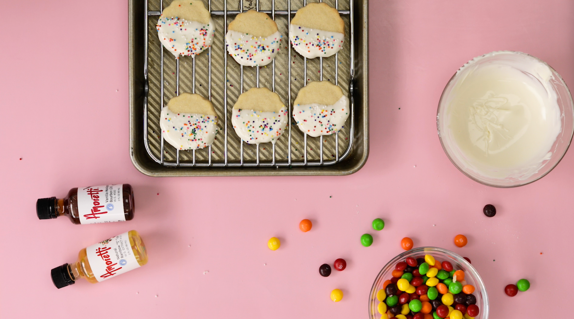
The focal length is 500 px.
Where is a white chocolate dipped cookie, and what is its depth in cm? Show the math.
Position in the image: (253, 39)
Edge pixels: (245, 12), (261, 66)
Span in pixels = sqrt((261 - 245)**2 + (66 - 12)**2) = 56 px
Actual span ~ 5.5 cm
Distance = focal length * actual span / span in pixels = 500 * 5.5 / 56 = 49.1 cm
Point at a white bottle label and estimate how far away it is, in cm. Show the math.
Position in the image: (111, 257)
Edge pixels: (89, 265), (132, 250)
Span in pixels = sqrt((132 - 89)**2 + (265 - 250)**2) = 46 px
Actual span ~ 4.4 cm
Distance = focal length * actual span / span in pixels = 500 * 4.4 / 46 = 47.8 cm
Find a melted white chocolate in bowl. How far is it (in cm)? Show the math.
Position in the image: (501, 116)
Edge pixels: (485, 176), (517, 52)
Span in pixels = sqrt((517 - 485)**2 + (176 - 52)**2) = 128 px
Actual span ~ 12.3 cm
Distance = focal length * actual span / span in pixels = 500 * 12.3 / 128 = 48.0 cm
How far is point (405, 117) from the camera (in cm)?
52.1
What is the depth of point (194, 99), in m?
0.494
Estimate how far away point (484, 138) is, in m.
0.484
